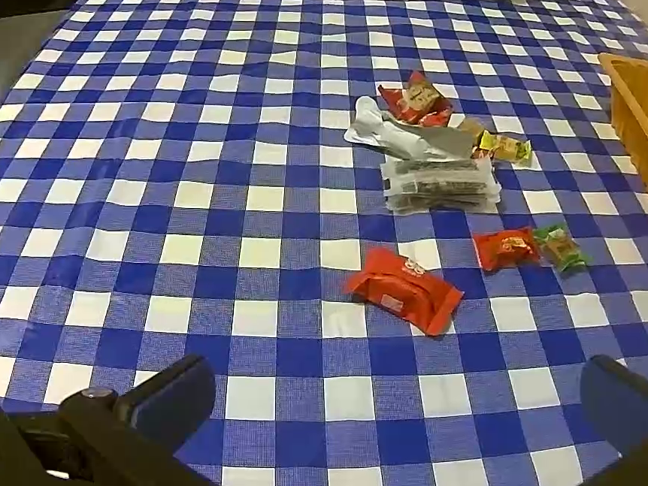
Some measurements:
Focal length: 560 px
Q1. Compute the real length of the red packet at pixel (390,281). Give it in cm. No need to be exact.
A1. 6 centimeters

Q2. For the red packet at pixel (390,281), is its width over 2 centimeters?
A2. Yes

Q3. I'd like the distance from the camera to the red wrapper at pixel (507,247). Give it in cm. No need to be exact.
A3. 38 centimeters

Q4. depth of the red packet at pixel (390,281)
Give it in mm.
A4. 342 millimeters

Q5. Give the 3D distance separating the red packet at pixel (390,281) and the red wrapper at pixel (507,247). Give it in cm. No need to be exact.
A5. 9 centimeters

